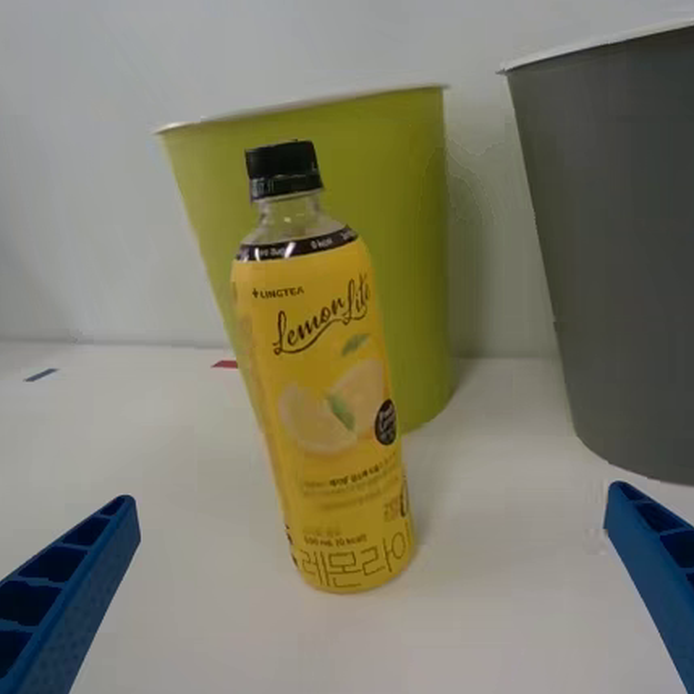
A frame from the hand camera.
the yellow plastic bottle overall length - 20 cm
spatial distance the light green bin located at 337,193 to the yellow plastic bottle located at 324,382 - 15 cm
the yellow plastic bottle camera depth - 26 cm
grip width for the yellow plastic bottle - 6 cm
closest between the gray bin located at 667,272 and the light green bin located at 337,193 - The gray bin
